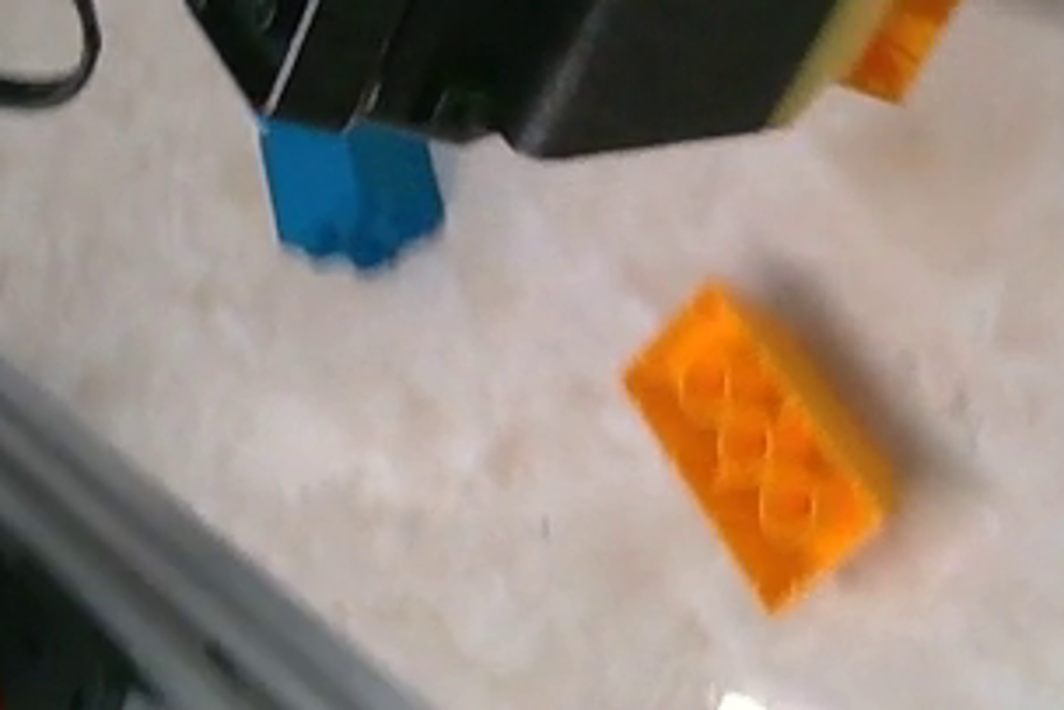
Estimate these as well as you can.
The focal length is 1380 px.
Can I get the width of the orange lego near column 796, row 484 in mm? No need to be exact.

~34mm

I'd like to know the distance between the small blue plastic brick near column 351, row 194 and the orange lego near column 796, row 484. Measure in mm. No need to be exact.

~143mm

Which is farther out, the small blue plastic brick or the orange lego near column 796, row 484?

The small blue plastic brick

